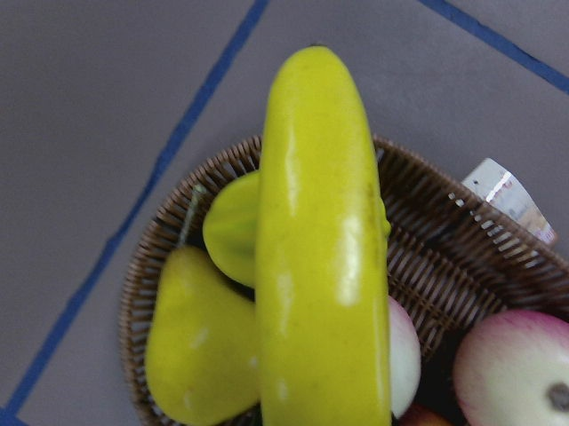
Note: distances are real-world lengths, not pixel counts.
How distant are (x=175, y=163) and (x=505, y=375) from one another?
0.762ft

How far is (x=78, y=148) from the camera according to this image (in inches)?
11.12

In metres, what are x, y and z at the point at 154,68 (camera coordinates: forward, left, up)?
(0.282, 0.090, 0.098)

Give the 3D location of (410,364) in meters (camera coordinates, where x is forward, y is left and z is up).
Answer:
(0.206, -0.062, -0.077)

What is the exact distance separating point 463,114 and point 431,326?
0.474ft

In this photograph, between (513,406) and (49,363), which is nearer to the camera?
(513,406)

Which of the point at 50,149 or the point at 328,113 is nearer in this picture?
the point at 328,113

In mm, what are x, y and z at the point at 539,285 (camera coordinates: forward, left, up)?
(251, -155, -45)

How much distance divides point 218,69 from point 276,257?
0.20 meters

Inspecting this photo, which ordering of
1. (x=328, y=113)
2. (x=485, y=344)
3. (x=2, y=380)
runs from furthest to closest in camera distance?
(x=2, y=380)
(x=485, y=344)
(x=328, y=113)

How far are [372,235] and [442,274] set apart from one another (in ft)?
0.56

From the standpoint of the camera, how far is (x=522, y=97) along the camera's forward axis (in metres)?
0.28

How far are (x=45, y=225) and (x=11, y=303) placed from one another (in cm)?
5.9

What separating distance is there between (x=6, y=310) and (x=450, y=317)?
0.985ft

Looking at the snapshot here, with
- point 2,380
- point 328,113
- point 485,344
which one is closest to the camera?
point 328,113

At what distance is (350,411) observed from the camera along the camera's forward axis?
0.11m

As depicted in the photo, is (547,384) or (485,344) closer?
(547,384)

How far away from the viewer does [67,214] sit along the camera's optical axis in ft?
0.93

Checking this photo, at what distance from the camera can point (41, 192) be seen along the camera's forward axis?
28.2 cm

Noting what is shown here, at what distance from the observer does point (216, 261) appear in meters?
0.22

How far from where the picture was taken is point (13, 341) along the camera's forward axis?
0.923ft

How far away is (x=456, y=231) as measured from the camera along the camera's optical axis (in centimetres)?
25.3

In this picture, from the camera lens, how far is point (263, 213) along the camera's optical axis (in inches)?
5.05
